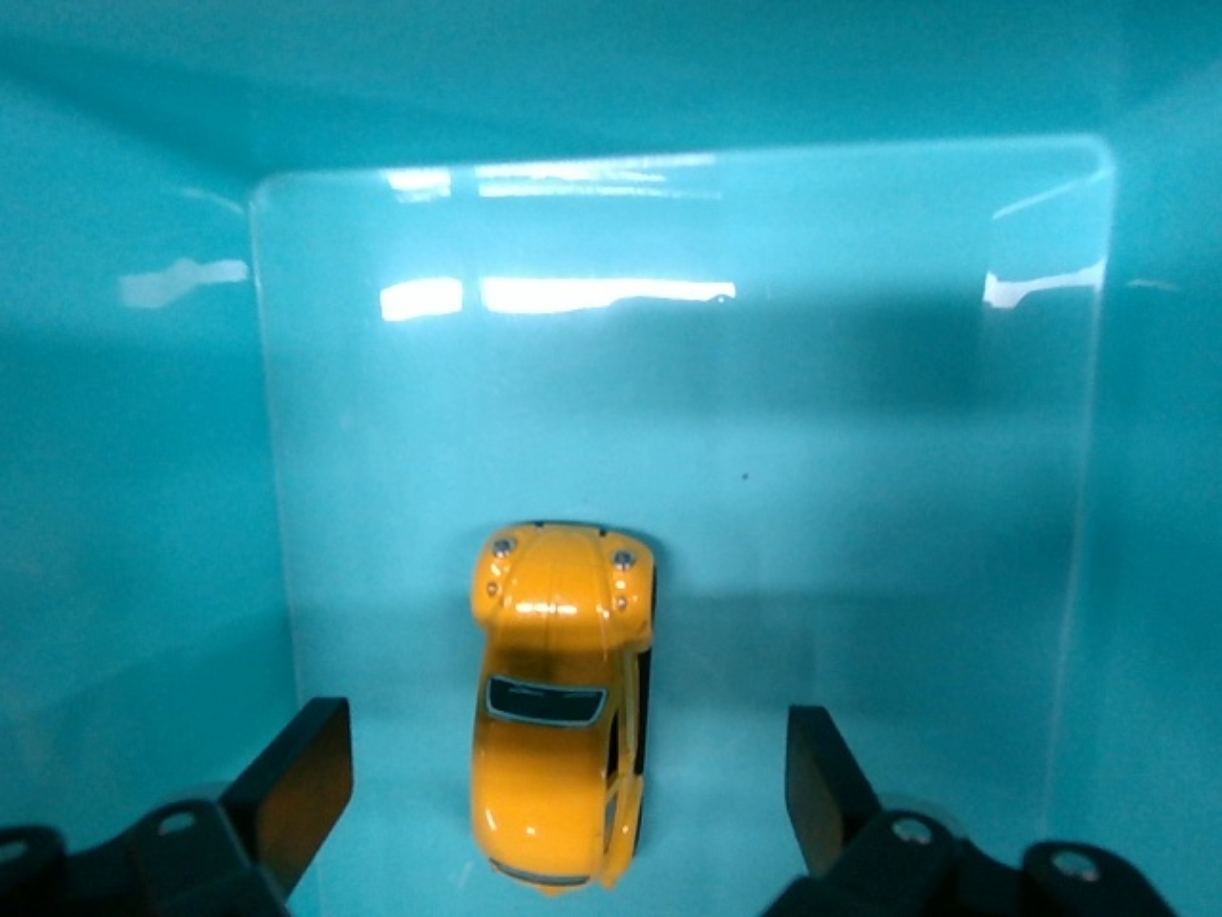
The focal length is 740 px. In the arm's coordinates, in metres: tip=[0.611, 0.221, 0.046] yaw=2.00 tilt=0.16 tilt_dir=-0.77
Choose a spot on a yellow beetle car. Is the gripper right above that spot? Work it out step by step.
Yellow beetle car: pixel (554, 717)
Where the gripper would land: (584, 711)
Gap right in the picture ≈ -0.008 m
Gap up in the picture ≈ -0.002 m
Picture right, in the arm's axes = (cos(yaw), sin(yaw)) = (cos(2.00), sin(2.00)) = (-0.416, 0.909)
Picture up, in the arm's axes = (-sin(yaw), cos(yaw)) = (-0.909, -0.416)
Move = gap right × picture right + gap up × picture up = -0.008 × (-0.416, 0.909) + (-0.002) × (-0.909, -0.416) = (0.005, -0.006) m
New position = tip + move = (0.611, 0.221) + (0.005, -0.006) = (0.616, 0.215) m
Distance to move = √(0.005² + (-0.006)²) = 0.008 m
Lined up (within 0.02 m)? 0.008 < 0.02, so yes
